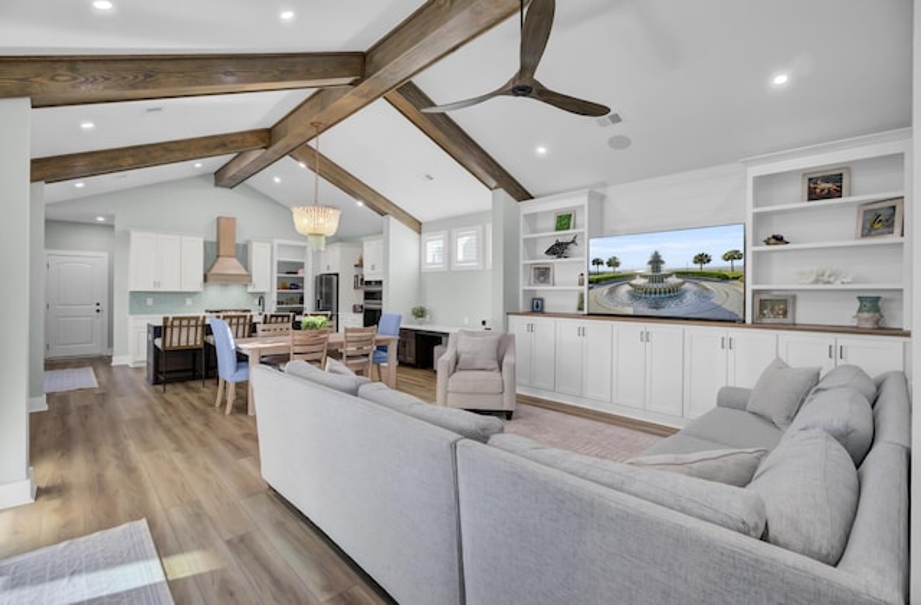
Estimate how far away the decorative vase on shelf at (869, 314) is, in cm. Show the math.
Edges: (868, 295), (868, 328)
True size ~ 26.3 cm
Size in the image = 328 - 295 = 33 px
Focal length ~ 450 px
Depth = focal length * true size / size in the image = 450 * 26.3 / 33 = 358.6 cm
